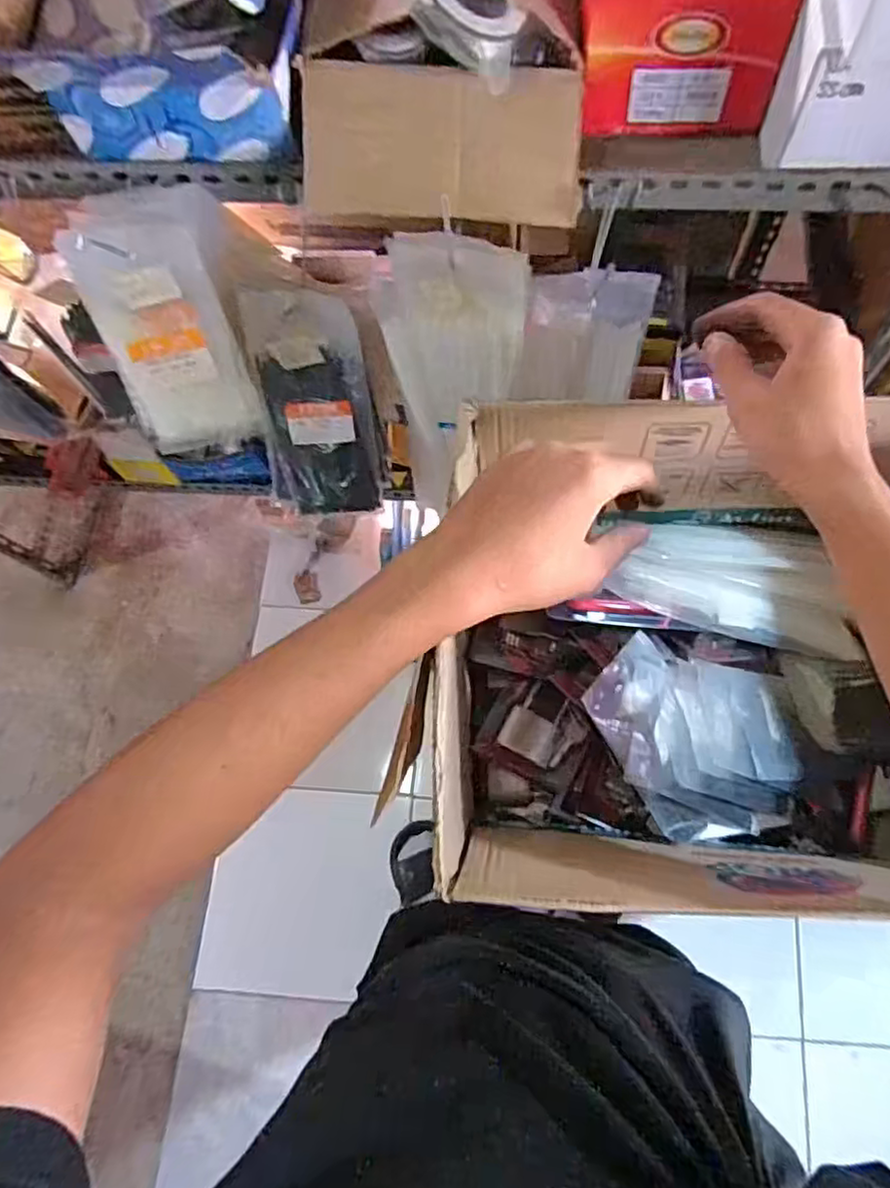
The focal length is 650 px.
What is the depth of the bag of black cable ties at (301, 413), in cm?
62.8
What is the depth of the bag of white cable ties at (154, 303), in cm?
55.1
